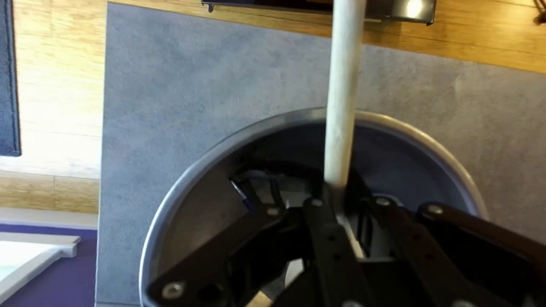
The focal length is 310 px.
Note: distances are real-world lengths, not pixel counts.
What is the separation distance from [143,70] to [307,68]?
0.371ft

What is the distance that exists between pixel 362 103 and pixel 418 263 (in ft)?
0.531

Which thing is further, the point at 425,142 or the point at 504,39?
the point at 504,39

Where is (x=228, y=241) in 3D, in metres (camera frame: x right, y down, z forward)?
(-0.016, 0.028, 0.103)

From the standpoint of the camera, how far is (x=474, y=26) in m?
0.963

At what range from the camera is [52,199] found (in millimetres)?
975

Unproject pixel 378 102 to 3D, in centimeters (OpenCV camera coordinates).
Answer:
(7.6, -3.9, 23.1)

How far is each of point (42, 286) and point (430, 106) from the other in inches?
31.51

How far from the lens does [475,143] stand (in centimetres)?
24.3

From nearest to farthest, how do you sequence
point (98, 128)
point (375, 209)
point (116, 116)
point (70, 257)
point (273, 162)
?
1. point (375, 209)
2. point (273, 162)
3. point (116, 116)
4. point (70, 257)
5. point (98, 128)

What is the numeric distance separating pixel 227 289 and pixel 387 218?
0.201 feet

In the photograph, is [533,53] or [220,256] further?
[533,53]

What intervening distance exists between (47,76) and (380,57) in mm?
1031

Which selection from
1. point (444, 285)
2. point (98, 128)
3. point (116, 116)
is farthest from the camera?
point (98, 128)

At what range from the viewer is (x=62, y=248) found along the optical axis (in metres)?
0.739

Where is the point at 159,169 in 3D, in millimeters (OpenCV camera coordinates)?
(-83, 11, 225)

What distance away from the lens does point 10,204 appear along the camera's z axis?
0.966 meters

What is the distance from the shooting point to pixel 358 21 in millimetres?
121

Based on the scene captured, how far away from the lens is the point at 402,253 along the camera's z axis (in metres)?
0.091

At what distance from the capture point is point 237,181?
0.632ft

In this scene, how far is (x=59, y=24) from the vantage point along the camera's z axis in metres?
0.900

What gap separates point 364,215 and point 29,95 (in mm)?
1119

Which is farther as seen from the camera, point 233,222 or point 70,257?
point 70,257
